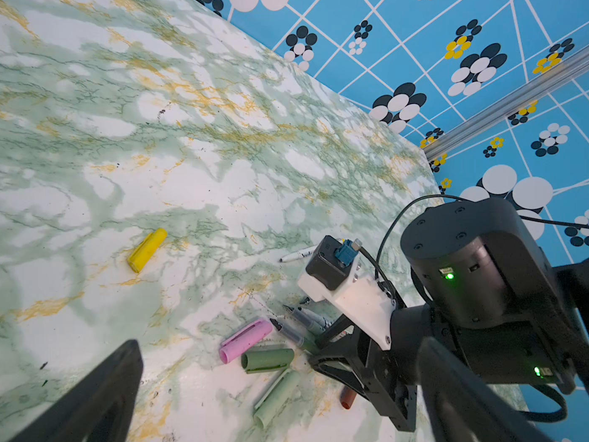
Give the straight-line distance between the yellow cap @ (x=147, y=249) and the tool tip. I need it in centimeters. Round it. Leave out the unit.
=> 19
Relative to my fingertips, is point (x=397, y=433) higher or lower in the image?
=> lower
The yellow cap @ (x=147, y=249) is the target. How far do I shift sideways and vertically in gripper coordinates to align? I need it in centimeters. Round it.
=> left by 11, down by 6
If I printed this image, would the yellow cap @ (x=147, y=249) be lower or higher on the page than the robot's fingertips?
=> higher
